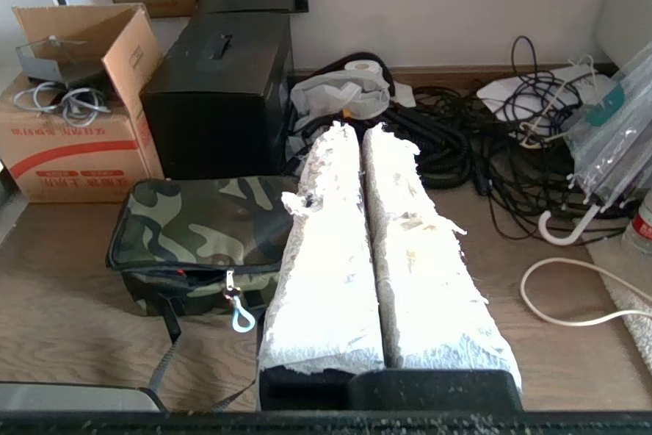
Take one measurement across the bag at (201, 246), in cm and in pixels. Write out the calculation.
Actual size ≈ 23.0 cm
Opposite edges: (200, 180), (204, 314)
Size in the image = √((204 - 200)² + (314 - 180)²) = 134 px
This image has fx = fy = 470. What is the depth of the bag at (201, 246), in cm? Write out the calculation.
Distance = focal length · actual size / size in the image = 470 · 23.0 / 134 = 80.7 cm
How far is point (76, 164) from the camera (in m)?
1.00
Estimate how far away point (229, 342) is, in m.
0.82
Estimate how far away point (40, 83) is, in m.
1.02
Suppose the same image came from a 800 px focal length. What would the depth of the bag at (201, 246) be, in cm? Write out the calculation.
Distance = focal length · actual size / size in the image = 800 · 23.0 / 134 = 137.3 cm
